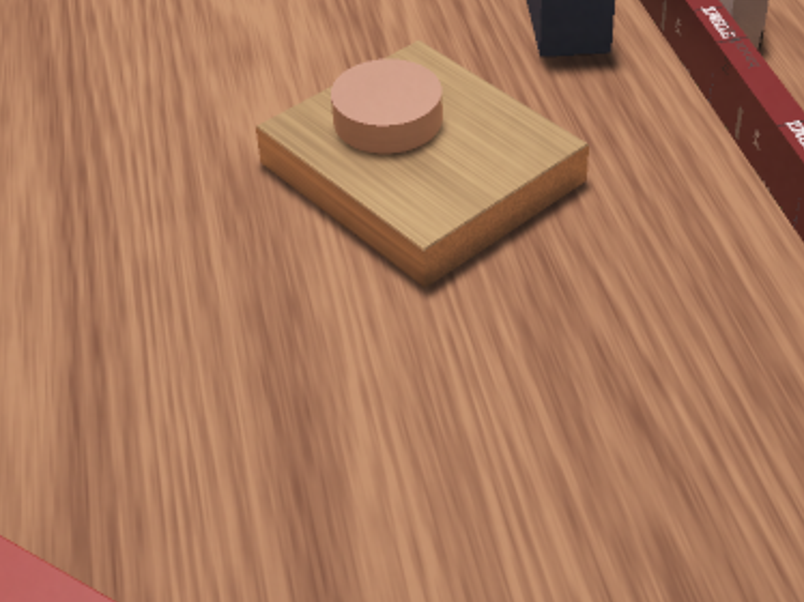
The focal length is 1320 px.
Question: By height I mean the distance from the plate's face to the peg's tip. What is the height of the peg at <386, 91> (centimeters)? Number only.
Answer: 1.1

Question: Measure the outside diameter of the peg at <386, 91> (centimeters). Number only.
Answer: 3.4

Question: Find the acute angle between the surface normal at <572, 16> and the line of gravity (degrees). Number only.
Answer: 90

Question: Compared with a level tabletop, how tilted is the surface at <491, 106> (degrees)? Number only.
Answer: 0

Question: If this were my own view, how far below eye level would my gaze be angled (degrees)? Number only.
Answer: 46

